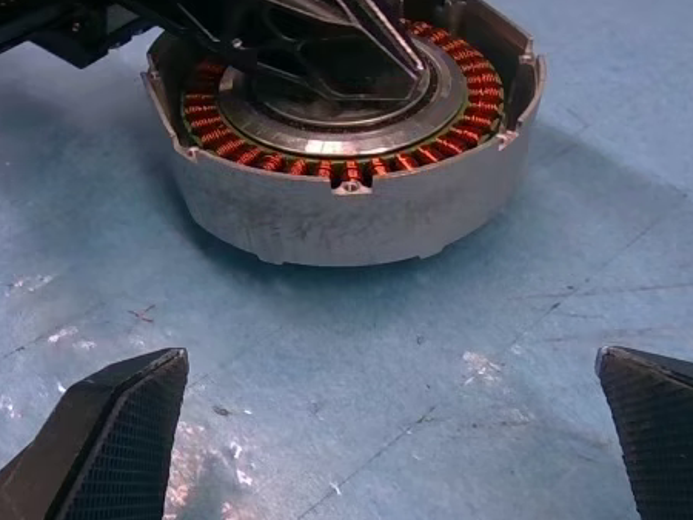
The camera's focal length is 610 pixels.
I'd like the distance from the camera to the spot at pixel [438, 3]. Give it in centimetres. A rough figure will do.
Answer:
Looks like 17 centimetres.
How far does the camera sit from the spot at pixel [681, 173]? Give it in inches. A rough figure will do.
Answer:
Somewhere near 7 inches.
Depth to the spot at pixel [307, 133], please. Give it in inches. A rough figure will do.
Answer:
About 5 inches from the camera.
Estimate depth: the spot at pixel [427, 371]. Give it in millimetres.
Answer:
The spot at pixel [427, 371] sits about 129 millimetres away.
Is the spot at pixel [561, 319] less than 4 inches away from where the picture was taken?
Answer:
nope
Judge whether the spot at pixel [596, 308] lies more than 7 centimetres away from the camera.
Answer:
yep
